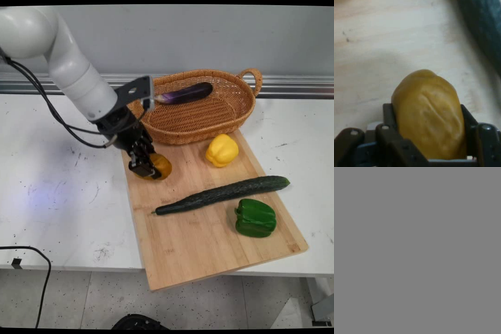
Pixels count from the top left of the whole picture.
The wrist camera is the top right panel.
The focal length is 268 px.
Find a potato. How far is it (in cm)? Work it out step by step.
Pixel: (430, 111)
Endpoints: (397, 125), (461, 109)
Span in the image = √((461 - 397)² + (125 - 109)²) = 66 px
Physical span ≈ 3.9 cm
Distance = focal length · physical span / span in the image = 268 · 3.9 / 66 = 15.8 cm
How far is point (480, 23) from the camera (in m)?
0.252
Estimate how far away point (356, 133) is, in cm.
13.2
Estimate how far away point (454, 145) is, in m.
0.146
